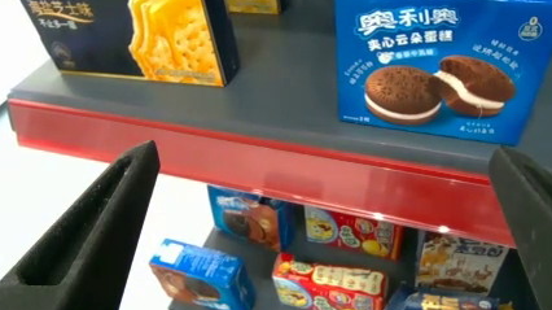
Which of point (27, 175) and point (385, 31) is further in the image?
point (27, 175)

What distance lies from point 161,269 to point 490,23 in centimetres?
53.9

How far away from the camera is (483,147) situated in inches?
10.10

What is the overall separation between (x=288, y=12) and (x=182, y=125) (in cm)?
16.8

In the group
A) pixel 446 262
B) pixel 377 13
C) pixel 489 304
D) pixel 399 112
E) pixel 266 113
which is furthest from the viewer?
pixel 446 262

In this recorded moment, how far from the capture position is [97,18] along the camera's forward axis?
340 mm

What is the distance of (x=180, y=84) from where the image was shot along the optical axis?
35.1 cm

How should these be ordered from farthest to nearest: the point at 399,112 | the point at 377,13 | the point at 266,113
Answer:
the point at 266,113
the point at 399,112
the point at 377,13

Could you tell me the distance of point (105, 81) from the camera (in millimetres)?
371

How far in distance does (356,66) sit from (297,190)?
0.315 ft

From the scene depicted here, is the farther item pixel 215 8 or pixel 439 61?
pixel 215 8

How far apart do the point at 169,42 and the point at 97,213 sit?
0.255 m

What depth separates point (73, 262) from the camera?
88 millimetres

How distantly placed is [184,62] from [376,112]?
0.157 m

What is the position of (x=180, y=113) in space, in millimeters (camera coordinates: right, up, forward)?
(-72, 31, 325)

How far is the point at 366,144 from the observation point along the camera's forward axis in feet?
0.895

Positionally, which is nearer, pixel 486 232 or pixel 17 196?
pixel 486 232

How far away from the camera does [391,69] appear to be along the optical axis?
249 mm

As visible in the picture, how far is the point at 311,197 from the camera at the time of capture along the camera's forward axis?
0.300 meters

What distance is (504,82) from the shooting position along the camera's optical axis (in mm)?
230

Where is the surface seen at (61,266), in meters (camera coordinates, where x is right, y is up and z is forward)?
(-0.044, -0.023, 0.087)

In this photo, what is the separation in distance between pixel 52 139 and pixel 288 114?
0.728 ft

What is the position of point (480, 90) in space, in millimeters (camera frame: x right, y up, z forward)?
(116, 37, 238)
